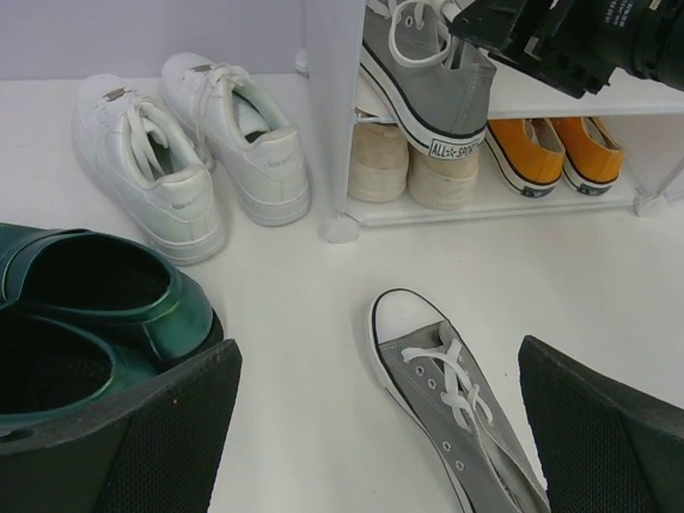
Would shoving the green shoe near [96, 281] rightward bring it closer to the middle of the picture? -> Yes
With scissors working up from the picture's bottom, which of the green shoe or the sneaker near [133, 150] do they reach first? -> The green shoe
